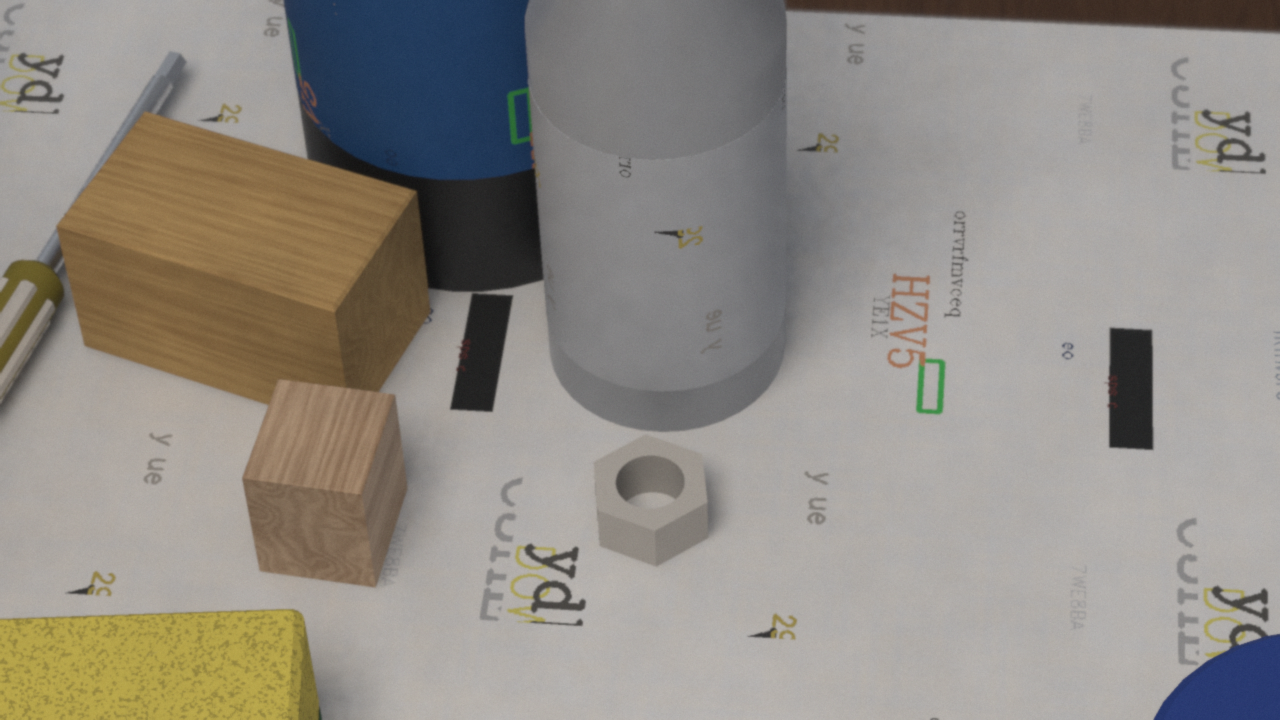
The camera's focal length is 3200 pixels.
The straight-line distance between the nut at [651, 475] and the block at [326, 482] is 8.2 cm.
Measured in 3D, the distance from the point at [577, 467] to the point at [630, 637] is 5.3 cm.
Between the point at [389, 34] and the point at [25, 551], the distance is 15.0 cm.
